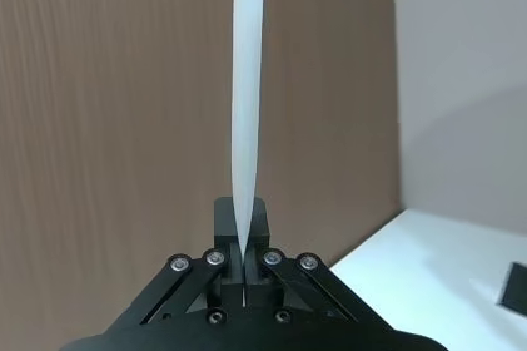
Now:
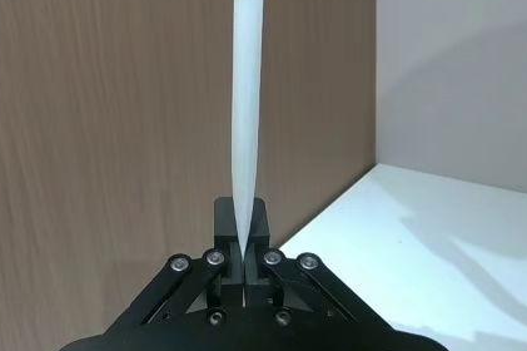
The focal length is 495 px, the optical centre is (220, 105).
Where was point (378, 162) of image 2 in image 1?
[406, 208]
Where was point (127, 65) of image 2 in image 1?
[182, 125]
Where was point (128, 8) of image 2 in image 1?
[183, 81]
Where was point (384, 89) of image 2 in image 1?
[408, 140]
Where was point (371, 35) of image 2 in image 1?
[394, 92]
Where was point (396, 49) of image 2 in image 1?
[417, 104]
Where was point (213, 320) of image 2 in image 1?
on the gripper
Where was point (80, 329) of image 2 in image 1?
hidden
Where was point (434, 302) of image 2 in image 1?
[448, 333]
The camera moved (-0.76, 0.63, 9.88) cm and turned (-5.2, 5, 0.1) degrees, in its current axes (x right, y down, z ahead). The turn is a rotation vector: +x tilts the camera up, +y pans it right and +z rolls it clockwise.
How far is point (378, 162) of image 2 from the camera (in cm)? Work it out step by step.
Match in image 1: (406, 208)
Lens distortion: small
Corrected for the turn = (406, 208) rotated by (5.2, -5, -0.1) degrees = (356, 159)
Parallax in x = 356 - 378 = -22 px
Pixels from centre = 356 - 220 = 136 px
Depth = (focal length · move right - pixels from centre · move ahead) / parallax = (495 · (-0.76) - 136 · 9.88) / (-22) = (-376.2 - 1343.68) / (-22) = -1719.88 / (-22) = 78.2 cm
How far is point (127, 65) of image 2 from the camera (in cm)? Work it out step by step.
Match in image 1: (182, 125)
Lens distortion: small
Corrected for the turn = (182, 125) rotated by (5.2, -5, -0.1) degrees = (138, 80)
Parallax in y = 80 - 65 = 15 px
Pixels from centre = 80 - 105 = -25 px
Depth = (focal length · move down - pixels from centre · move ahead) / parallax = (495 · 0.63 - (-25) · 9.88) / 15 = (311.85 - (-247)) / 15 = 558.85 / 15 = 37.3 cm
